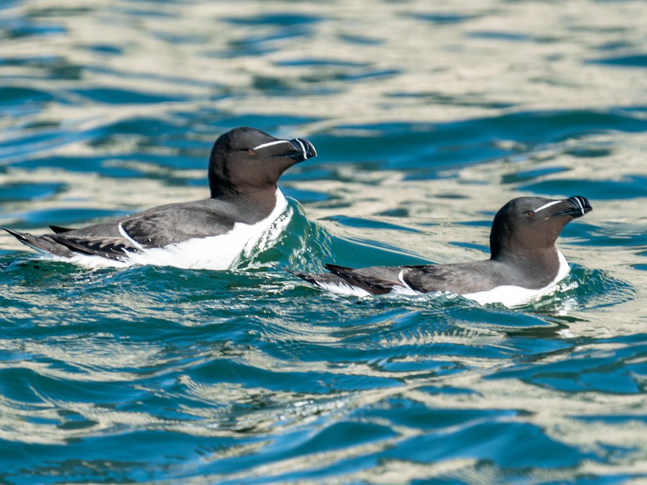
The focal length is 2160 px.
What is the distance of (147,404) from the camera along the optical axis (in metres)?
14.5

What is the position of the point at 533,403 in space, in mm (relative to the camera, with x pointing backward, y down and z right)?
(-13860, 1033, 1350)

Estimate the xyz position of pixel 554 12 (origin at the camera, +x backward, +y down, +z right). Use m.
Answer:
(-50.07, -5.33, 5.36)

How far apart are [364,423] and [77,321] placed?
167 inches

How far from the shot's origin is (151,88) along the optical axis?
40486 mm

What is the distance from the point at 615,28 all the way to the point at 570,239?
22.4 metres

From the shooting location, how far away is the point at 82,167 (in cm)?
3252

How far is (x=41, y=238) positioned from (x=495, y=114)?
56.4ft

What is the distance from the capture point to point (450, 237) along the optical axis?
25.1 m

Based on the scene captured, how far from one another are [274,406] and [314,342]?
1966 mm

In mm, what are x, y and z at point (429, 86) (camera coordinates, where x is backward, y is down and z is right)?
(-39615, -2863, 1946)

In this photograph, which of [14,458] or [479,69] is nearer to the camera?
[14,458]

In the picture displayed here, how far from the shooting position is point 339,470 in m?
12.4

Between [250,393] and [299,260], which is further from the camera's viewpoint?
[299,260]

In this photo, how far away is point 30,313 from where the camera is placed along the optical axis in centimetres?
1734

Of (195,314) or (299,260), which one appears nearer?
(195,314)

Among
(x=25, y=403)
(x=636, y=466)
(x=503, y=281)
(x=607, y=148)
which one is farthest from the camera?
(x=607, y=148)

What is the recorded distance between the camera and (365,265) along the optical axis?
2233 centimetres

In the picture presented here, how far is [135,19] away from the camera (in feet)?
162

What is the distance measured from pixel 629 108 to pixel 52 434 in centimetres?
2334

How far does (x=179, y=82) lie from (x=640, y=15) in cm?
1284

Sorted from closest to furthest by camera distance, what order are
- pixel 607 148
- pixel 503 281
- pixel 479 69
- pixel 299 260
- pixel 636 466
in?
pixel 636 466
pixel 503 281
pixel 299 260
pixel 607 148
pixel 479 69

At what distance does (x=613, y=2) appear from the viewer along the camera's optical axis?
169 ft
